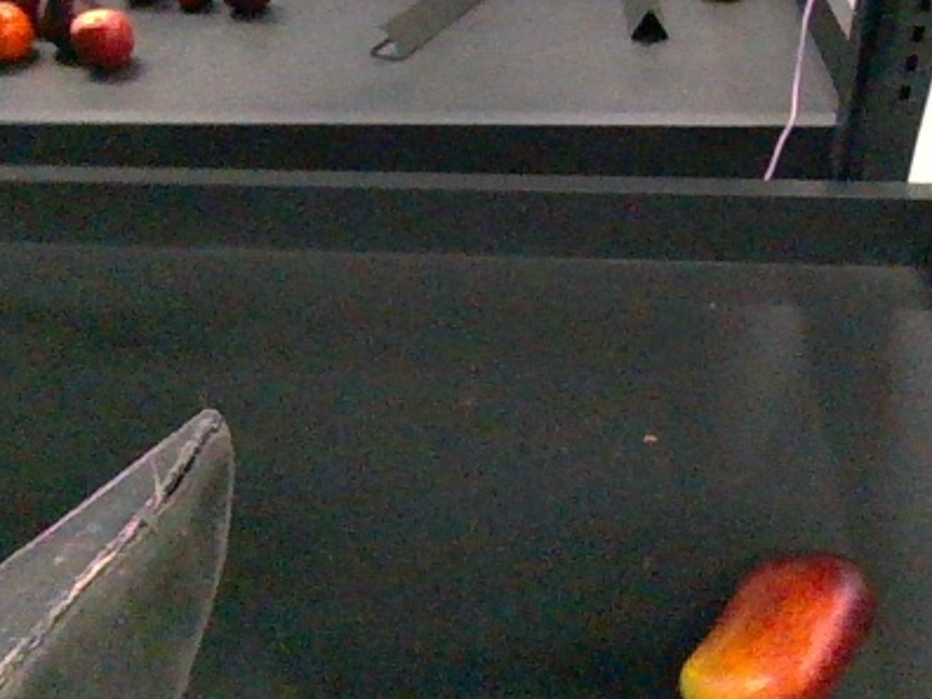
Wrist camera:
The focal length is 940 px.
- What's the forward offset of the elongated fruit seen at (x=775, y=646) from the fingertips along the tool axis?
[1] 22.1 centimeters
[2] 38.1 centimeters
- 1
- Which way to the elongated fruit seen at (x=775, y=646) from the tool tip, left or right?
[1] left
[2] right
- 2
